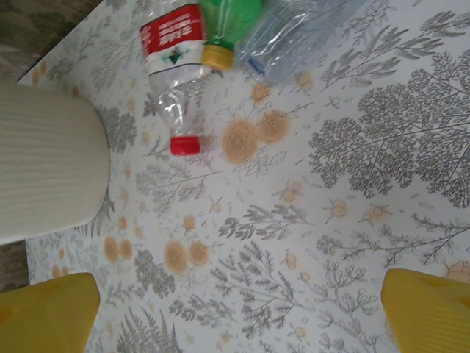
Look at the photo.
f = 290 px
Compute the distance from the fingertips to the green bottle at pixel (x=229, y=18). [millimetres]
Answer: 238
